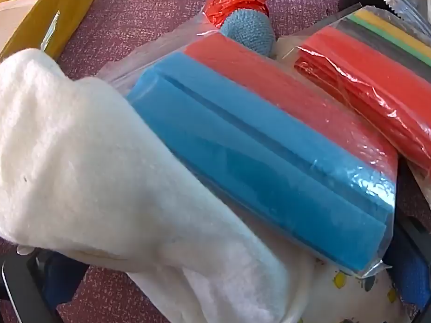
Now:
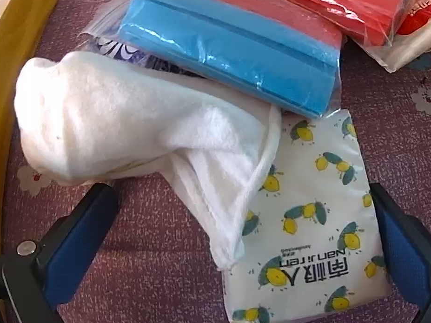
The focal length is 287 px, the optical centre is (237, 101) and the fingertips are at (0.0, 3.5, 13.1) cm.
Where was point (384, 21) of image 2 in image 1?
out of view
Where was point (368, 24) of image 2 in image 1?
out of view
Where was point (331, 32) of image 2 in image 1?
[389, 159]
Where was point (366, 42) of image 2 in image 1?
[427, 178]
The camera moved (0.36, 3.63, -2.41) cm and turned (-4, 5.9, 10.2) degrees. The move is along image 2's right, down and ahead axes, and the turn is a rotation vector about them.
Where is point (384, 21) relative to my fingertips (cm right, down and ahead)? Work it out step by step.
Same point in image 1: out of view, so can't triangulate
Estimated depth ≈ 11.1 cm
Right of the camera ≈ 6.5 cm
Down from the camera ≈ -3.5 cm
Offset = (right, down, depth) − fingertips = (6.5, -3.5, 11.1) − (0.0, 3.5, 13.1) = (6.5, -7.0, -2.0) cm
Between the fingers? no
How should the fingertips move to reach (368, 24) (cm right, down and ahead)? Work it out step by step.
Same point in image 1: out of view, so can't triangulate
Estimated depth ≈ 11.4 cm
Right of the camera ≈ 5.8 cm
Down from the camera ≈ -3.4 cm
Offset = (right, down, depth) − fingertips = (5.8, -3.4, 11.4) − (0.0, 3.5, 13.1) = (5.8, -6.9, -1.7) cm
Between the fingers? no
